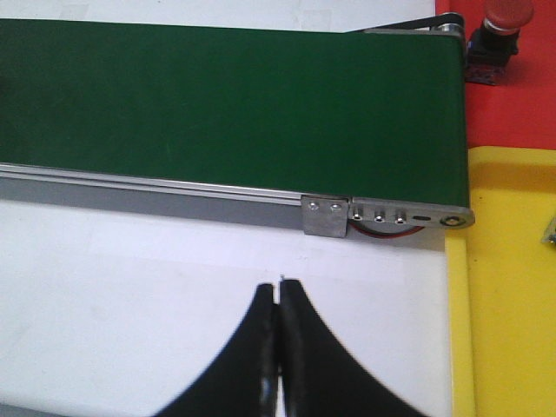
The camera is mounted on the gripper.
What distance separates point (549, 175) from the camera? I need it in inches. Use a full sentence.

The range from the camera to point (549, 175) is 13.2 in.

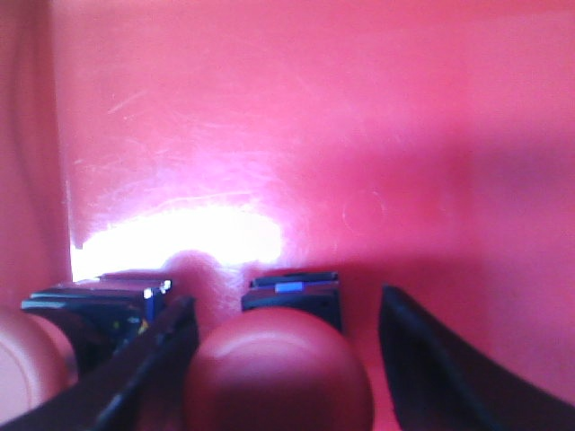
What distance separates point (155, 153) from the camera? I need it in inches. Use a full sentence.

The range from the camera to point (155, 153) is 6.7 in.

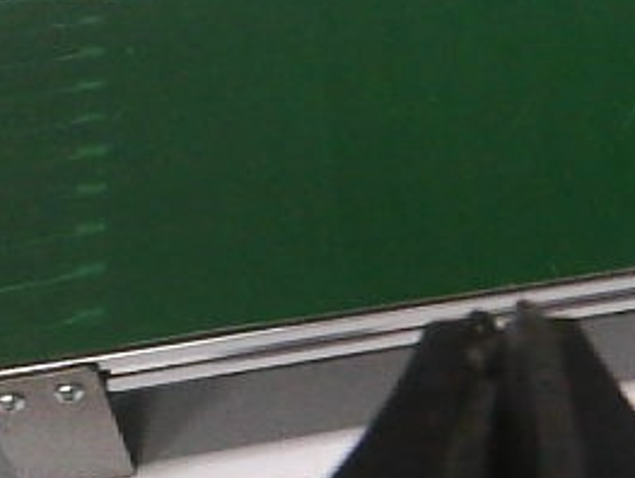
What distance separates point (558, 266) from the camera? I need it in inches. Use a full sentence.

The range from the camera to point (558, 266) is 13.8 in.

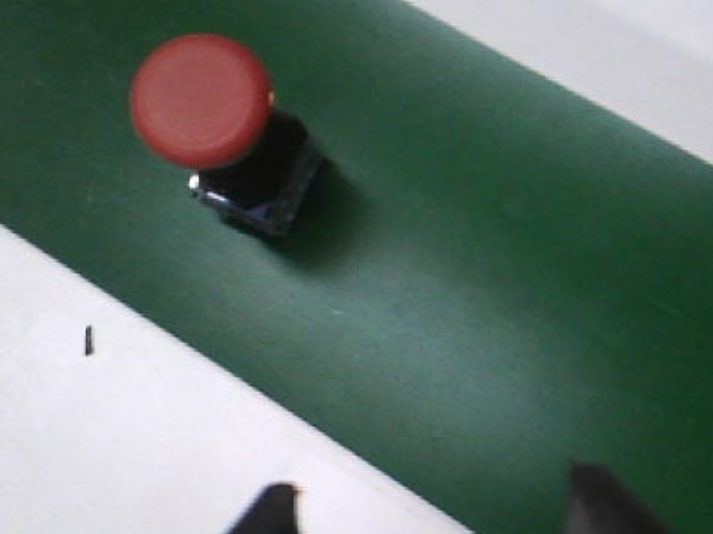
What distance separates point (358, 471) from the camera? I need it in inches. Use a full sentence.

The range from the camera to point (358, 471) is 14.1 in.

